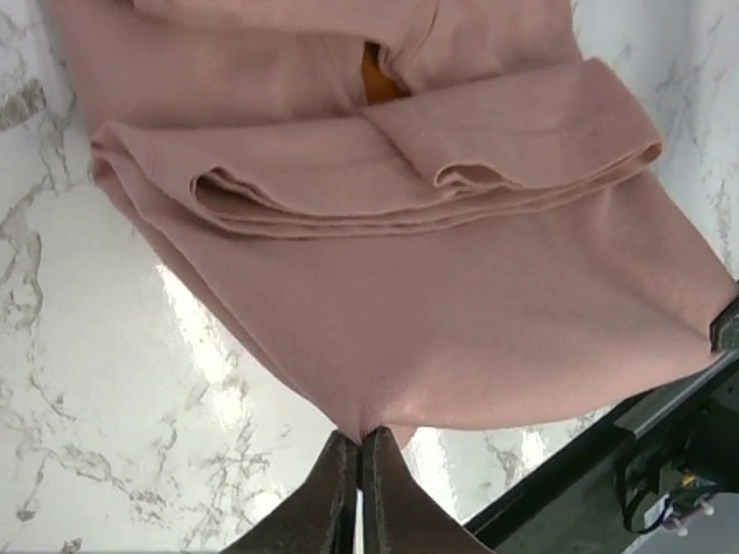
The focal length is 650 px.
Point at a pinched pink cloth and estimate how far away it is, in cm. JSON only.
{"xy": [462, 254], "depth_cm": 23.4}
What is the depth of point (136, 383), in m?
0.259
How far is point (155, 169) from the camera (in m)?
0.202
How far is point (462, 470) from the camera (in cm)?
39.8
